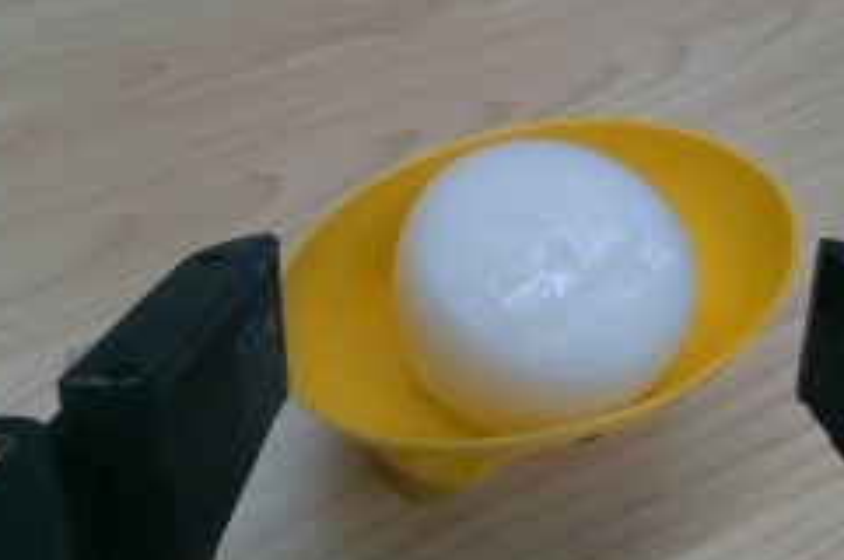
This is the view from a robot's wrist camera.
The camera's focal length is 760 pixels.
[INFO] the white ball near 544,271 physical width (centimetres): 6
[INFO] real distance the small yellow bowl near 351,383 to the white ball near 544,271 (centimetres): 5
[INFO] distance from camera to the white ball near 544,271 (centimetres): 16
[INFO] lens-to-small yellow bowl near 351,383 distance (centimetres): 17
